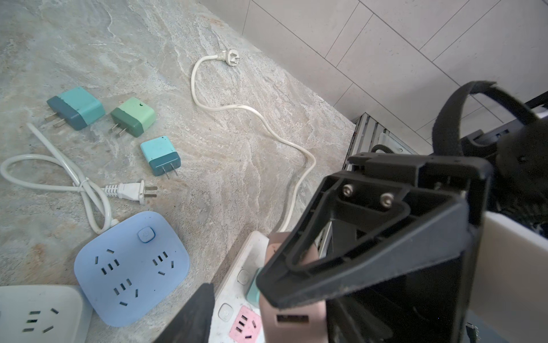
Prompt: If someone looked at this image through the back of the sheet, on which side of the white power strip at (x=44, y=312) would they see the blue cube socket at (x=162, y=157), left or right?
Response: Left

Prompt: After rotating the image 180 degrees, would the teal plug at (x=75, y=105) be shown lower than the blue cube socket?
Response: Yes

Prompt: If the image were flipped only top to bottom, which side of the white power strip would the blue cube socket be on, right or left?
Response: Right

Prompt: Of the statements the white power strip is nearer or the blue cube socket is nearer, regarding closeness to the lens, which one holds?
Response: The white power strip is nearer

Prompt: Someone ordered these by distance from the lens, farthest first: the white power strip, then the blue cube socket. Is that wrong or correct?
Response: Wrong

